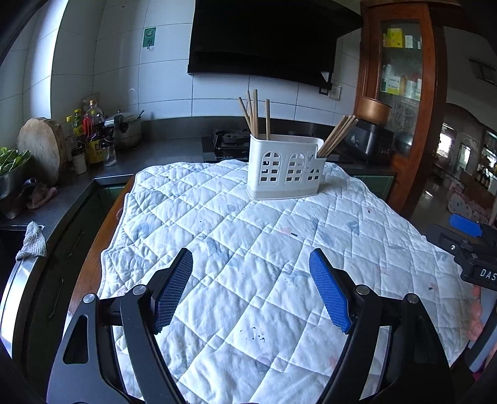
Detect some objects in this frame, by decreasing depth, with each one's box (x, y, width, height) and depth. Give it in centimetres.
1. copper-colored pot: [356, 96, 35, 30]; 86.2 cm
2. black gas stove: [202, 130, 48, 33]; 85.1 cm
3. glass jar: [100, 137, 17, 30]; 59.8 cm
4. white plastic utensil holder: [246, 135, 80, 65]; 42.3 cm
5. white quilted cloth: [98, 160, 374, 244]; 20.1 cm

